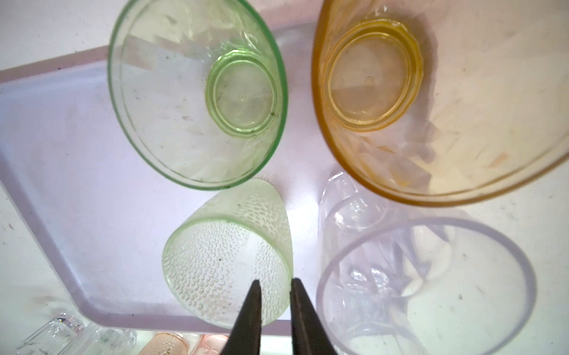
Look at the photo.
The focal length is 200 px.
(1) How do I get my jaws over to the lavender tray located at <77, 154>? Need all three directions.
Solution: left by 18.1 centimetres / up by 2.2 centimetres / forward by 11.6 centimetres
